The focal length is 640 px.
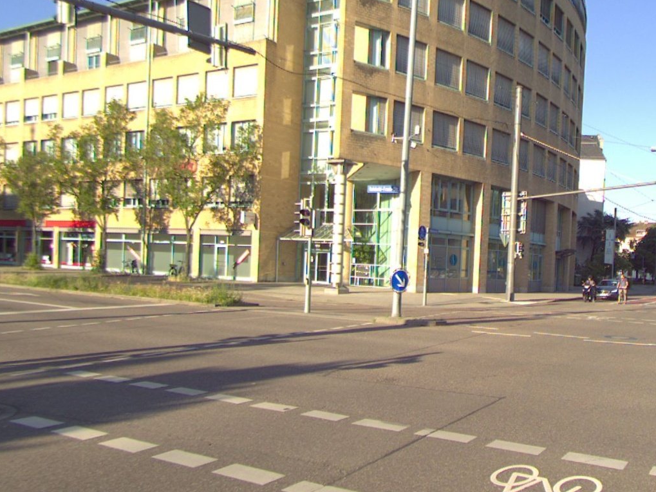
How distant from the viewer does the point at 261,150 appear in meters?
41.2

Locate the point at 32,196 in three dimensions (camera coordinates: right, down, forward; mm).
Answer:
(-21306, -3390, 50167)

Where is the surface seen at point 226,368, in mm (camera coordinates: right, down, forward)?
(-1411, 1681, 9255)

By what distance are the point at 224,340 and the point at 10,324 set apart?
17.6 ft

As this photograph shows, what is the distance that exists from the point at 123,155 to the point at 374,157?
1852 cm

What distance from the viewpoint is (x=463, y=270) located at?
39617mm

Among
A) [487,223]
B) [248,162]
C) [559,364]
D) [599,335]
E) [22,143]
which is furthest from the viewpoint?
[22,143]

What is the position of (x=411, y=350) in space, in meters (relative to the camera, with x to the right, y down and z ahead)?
(1.52, 1.81, 11.44)

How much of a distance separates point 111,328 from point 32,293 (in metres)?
11.3

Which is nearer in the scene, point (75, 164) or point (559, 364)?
point (559, 364)

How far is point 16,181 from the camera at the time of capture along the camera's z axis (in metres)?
50.0

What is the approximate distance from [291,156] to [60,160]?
14.8 metres

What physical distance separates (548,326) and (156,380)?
11.3 meters

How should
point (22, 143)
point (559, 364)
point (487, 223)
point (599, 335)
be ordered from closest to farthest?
point (559, 364) < point (599, 335) < point (487, 223) < point (22, 143)

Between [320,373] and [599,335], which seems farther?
[599,335]

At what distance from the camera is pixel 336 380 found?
27.5 feet

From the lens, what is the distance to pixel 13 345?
11706mm

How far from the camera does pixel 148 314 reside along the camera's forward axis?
57.1 feet

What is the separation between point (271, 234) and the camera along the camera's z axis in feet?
143

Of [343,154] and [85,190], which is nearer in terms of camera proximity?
[343,154]

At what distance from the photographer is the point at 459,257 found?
130 ft

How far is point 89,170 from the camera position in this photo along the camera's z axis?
44.7 meters

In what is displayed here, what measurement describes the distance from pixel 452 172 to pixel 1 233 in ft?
142
